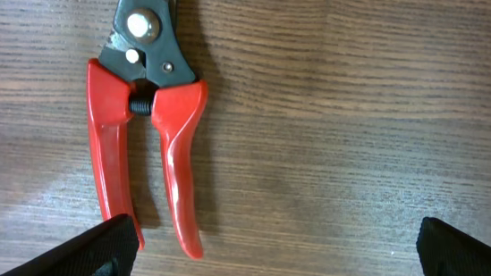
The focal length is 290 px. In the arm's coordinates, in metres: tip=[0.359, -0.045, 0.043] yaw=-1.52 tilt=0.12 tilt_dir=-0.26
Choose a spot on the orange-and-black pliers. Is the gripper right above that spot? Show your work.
Orange-and-black pliers: at (140, 54)
Going straight down, the gripper lands at: (274, 159)
Offset right in the picture ≈ -0.055 m
Offset up in the picture ≈ 0.053 m
Picture right, in the arm's axes = (cos(yaw), sin(yaw)) = (cos(-1.52), sin(-1.52)) = (0.051, -0.999)
Picture up, in the arm's axes = (-sin(yaw), cos(yaw)) = (0.999, 0.051)
Move = offset right × picture right + offset up × picture up = -0.055 × (0.051, -0.999) + 0.053 × (0.999, 0.051) = (0.050, 0.058) m
Target = tip + move = (0.359, -0.045) + (0.050, 0.058) = (0.409, 0.013) m
Length of the move = √(0.050² + 0.058²) = 0.077 m
Lined up (within 0.02 m)? 0.077 ≥ 0.02, so no
